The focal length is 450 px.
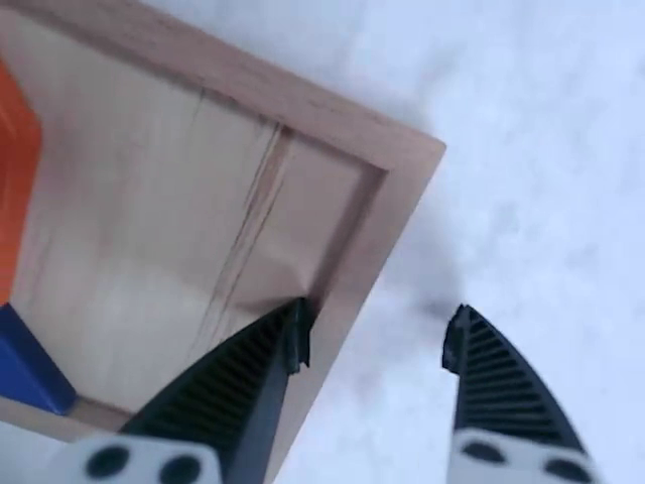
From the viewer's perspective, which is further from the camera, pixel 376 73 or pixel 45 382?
pixel 45 382

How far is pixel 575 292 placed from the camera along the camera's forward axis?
0.122 m

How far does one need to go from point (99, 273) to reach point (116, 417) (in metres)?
0.048

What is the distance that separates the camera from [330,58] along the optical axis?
3.86 inches

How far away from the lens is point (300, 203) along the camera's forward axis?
0.112m

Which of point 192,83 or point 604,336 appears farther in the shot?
point 604,336

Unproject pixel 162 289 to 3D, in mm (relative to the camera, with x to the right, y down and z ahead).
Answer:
(-46, 13, 123)

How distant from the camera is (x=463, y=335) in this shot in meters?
0.109

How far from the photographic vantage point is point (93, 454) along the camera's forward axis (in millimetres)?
73

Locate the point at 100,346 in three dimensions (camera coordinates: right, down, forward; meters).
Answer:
(-0.067, 0.030, 0.131)

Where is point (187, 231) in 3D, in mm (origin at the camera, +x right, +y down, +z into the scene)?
(-37, -3, 116)

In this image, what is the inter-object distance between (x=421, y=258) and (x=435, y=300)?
0.014 meters

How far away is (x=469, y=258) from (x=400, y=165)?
0.033 m

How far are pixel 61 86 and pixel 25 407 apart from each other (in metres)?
0.094

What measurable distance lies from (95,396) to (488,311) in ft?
0.391

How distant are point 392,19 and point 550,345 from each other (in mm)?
96

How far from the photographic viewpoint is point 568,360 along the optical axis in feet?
0.428

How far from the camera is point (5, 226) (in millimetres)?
110

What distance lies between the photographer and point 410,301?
0.409 feet

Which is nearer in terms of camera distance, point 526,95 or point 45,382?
point 526,95

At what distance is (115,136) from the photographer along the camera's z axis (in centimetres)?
10.6
